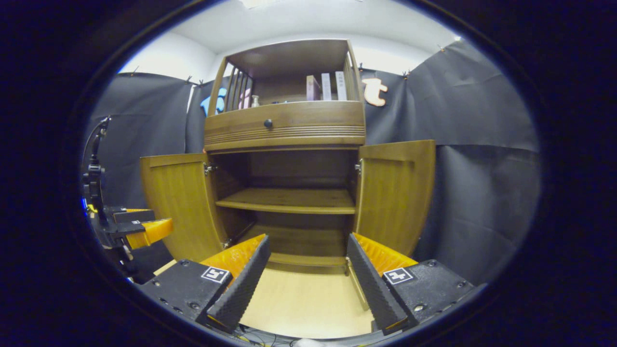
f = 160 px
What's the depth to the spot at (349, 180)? approximately 65.8cm
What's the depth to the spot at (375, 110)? approximately 89.7cm
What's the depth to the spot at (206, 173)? approximately 46.4cm
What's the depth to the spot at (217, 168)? approximately 52.7cm
